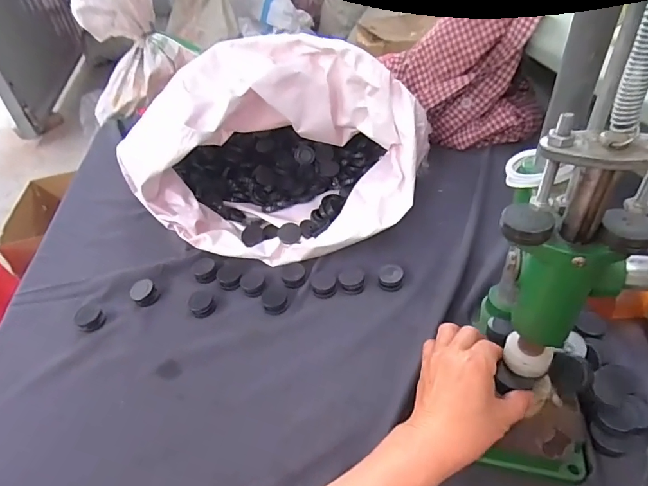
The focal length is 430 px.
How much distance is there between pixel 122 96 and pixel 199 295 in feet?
2.398

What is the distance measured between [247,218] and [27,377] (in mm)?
347

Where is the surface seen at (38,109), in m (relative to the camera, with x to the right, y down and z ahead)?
(-1.572, -0.734, 2.342)

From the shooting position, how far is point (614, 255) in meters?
0.284

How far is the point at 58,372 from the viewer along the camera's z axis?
1.644ft

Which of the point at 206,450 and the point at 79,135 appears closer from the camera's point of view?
the point at 206,450

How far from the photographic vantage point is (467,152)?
2.666ft

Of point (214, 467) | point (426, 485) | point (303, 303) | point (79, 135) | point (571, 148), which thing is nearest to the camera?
point (571, 148)

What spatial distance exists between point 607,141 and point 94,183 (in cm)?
88.5

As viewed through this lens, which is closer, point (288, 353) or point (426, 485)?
point (426, 485)

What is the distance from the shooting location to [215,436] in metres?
0.433

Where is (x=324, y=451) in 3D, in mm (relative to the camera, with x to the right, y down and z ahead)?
(1, 205, 419)

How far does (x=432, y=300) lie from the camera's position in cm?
54.6

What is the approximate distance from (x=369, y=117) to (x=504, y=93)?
0.307m

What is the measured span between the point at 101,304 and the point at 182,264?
0.118 m

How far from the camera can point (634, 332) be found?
18.97 inches

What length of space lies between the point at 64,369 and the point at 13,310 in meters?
0.156

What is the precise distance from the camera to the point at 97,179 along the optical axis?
871mm

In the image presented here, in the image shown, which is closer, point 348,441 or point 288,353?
point 348,441

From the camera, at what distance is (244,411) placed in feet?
1.485

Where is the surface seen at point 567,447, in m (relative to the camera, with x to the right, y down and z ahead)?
(0.213, 0.179, 0.373)

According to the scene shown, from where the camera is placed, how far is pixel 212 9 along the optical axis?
225.9 cm

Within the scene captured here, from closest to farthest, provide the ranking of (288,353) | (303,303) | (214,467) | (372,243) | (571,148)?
(571,148) → (214,467) → (288,353) → (303,303) → (372,243)
